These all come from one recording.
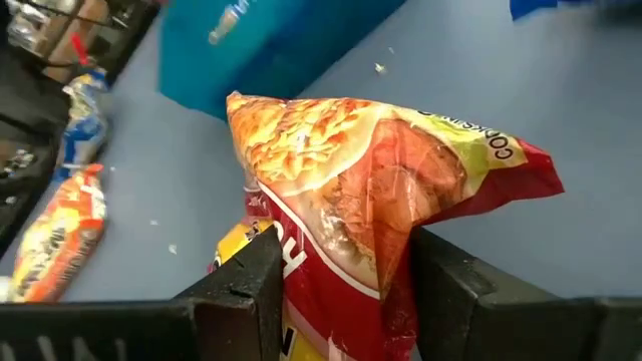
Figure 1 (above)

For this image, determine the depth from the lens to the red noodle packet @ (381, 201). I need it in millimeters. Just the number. 79
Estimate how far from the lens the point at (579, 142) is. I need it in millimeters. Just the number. 125
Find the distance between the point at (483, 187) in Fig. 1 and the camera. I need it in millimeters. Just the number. 86
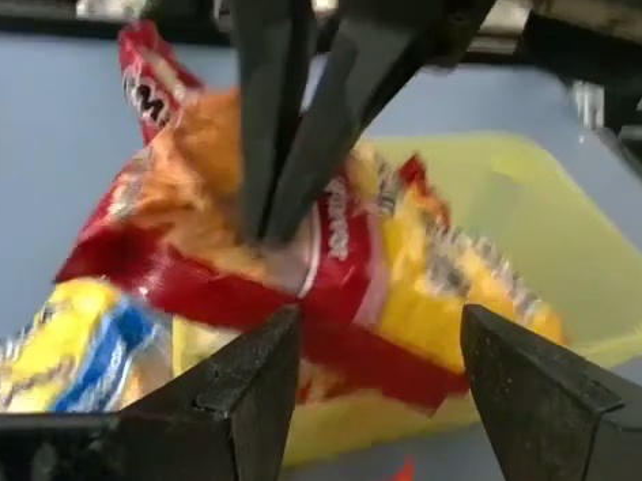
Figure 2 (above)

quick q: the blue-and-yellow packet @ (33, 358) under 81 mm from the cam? No
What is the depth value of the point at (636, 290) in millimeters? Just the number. 174
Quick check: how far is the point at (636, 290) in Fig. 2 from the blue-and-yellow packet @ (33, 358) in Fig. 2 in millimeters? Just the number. 230
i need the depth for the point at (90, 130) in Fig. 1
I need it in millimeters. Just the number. 407
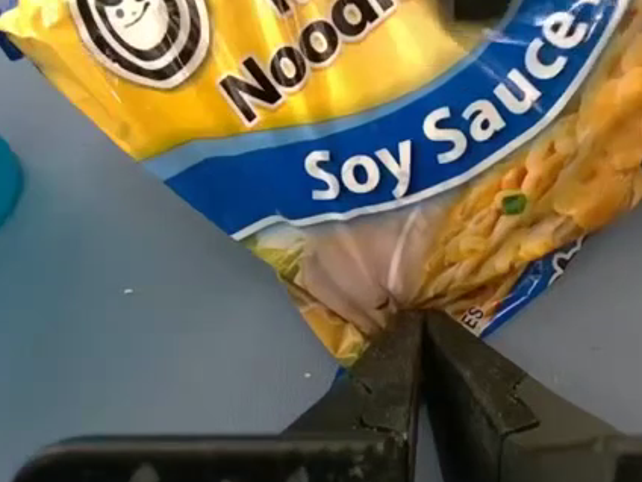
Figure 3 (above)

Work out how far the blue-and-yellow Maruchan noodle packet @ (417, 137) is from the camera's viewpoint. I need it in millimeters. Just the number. 81
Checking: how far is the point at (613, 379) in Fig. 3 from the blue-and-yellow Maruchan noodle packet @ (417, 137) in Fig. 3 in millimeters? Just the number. 62
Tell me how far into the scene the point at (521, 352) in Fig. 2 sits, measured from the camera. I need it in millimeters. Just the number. 75
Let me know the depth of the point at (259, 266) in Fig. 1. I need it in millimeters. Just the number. 72
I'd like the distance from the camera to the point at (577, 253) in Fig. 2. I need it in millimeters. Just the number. 203
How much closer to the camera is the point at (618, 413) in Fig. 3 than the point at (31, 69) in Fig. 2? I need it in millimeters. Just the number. 256
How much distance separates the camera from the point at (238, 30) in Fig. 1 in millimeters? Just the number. 181
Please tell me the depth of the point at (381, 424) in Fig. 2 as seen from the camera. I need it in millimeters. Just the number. 158
